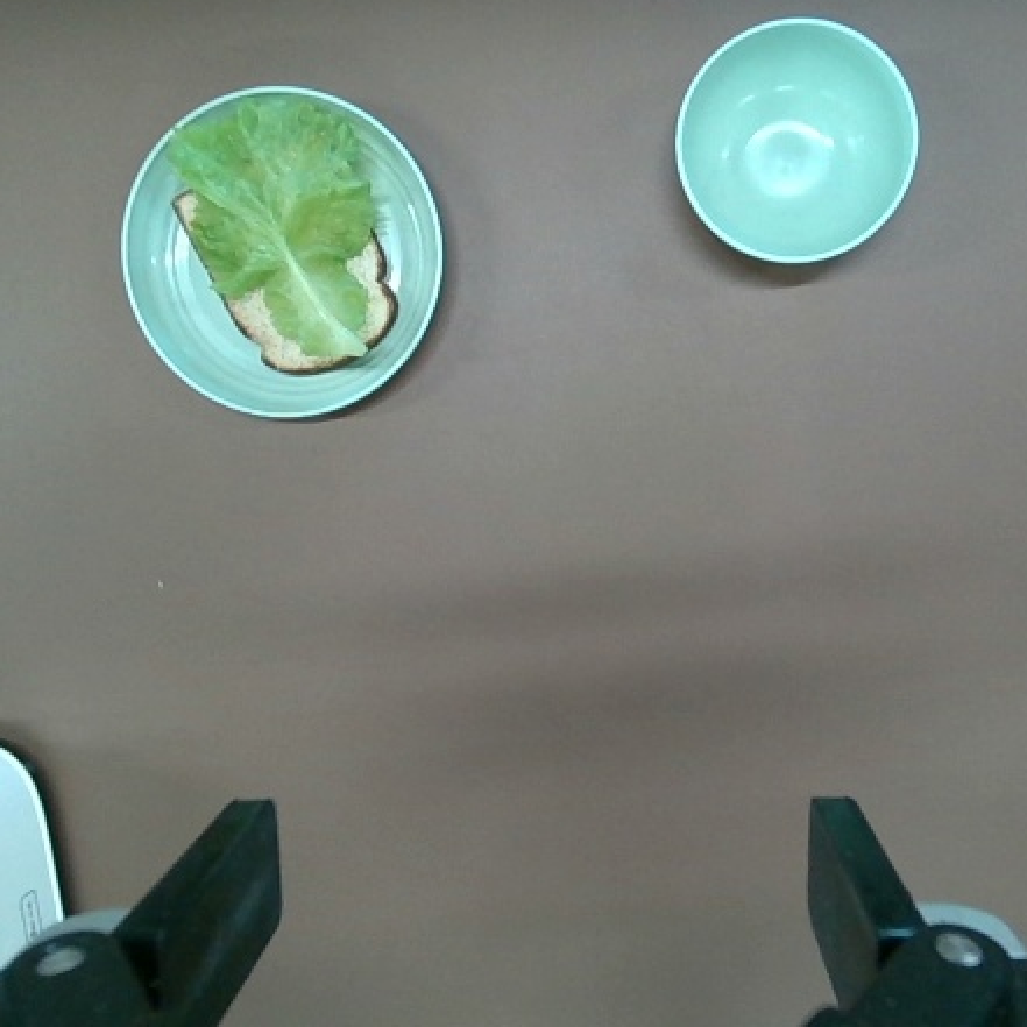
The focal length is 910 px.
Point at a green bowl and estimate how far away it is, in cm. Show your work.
Pixel: (795, 140)
Edges: (796, 17), (796, 261)
Size in the image = 261 - 17 = 244 px
True size: about 13.4 cm
Distance from the camera = focal length * true size / size in the image = 910 * 13.4 / 244 = 50.0 cm
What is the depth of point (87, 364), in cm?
58.3
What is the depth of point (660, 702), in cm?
59.0
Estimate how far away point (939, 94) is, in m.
0.547
